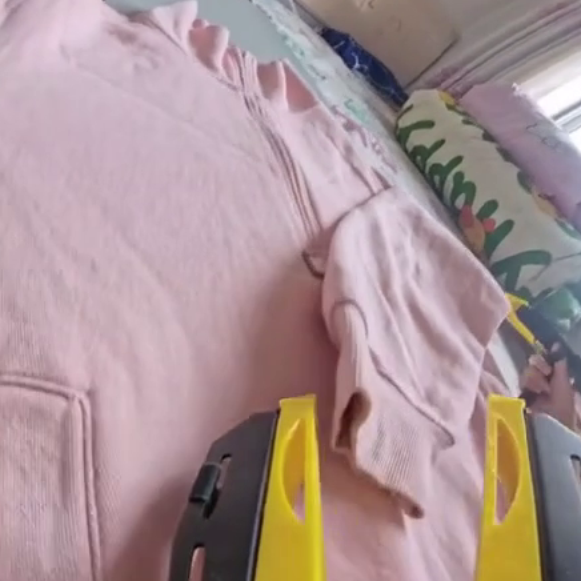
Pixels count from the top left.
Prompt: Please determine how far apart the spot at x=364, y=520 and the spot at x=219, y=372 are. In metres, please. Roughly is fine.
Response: approx. 0.10 metres

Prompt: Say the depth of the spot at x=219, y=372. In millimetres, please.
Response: approx. 161 millimetres

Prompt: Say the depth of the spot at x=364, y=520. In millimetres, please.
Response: approx. 152 millimetres

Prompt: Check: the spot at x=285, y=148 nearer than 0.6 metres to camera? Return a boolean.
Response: true

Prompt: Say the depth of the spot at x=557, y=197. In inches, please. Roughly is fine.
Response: approx. 34 inches

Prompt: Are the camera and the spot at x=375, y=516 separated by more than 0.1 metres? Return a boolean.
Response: true

